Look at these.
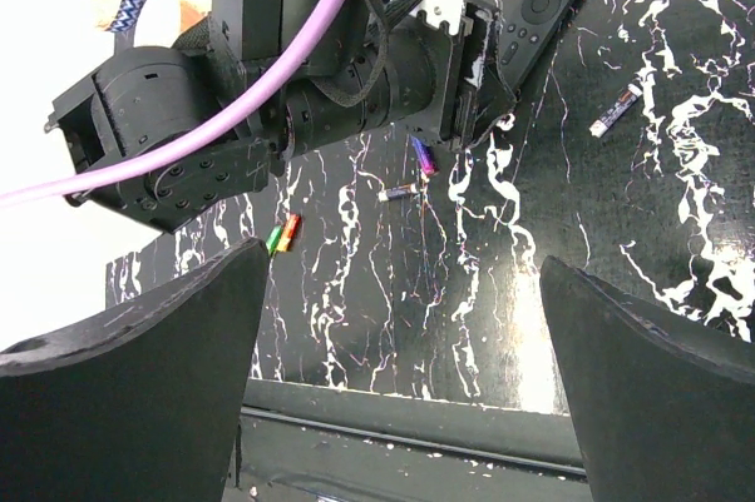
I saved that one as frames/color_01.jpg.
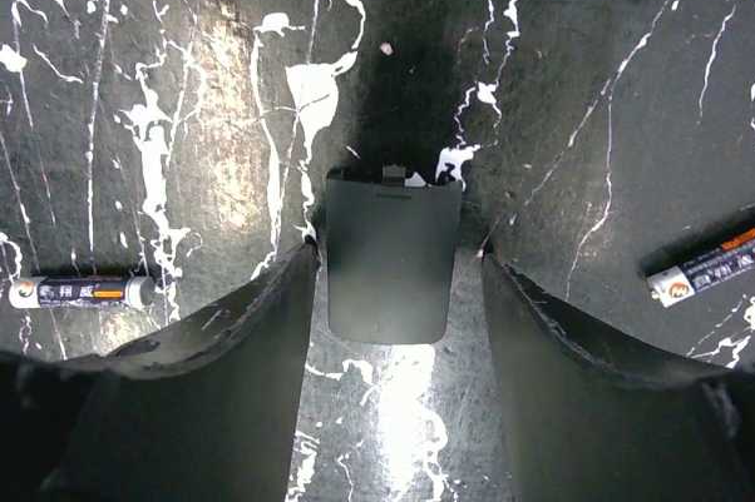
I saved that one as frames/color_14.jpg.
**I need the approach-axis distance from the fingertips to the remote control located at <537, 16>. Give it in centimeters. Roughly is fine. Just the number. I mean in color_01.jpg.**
29

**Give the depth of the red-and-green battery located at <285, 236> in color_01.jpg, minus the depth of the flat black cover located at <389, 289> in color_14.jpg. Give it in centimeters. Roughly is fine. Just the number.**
39

